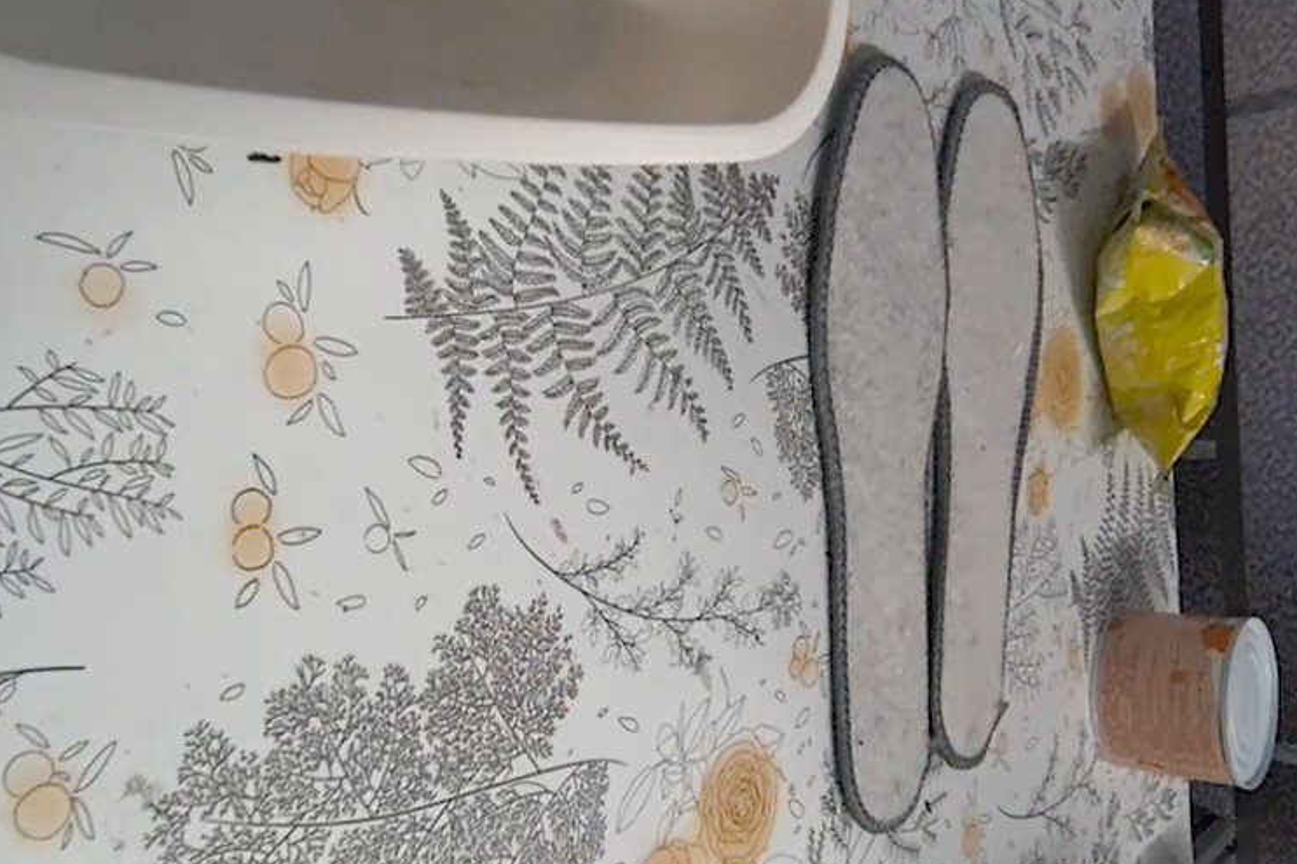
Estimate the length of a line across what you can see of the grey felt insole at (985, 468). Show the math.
Physical span ~ 25.9 cm
Edge pixels: (980, 758), (993, 86)
Span in pixels = sqrt((993 - 980)**2 + (758 - 86)**2) = 672 px
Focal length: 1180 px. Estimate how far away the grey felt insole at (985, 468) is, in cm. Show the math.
Depth = focal length * physical span / span in pixels = 1180 * 25.9 / 672 = 45.5 cm
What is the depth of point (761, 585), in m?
0.383
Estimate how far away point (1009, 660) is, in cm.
50.7
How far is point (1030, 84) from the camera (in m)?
0.526
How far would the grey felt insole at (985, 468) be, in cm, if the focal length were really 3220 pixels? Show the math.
Depth = focal length * physical span / span in pixels = 3220 * 25.9 / 672 = 124.1 cm
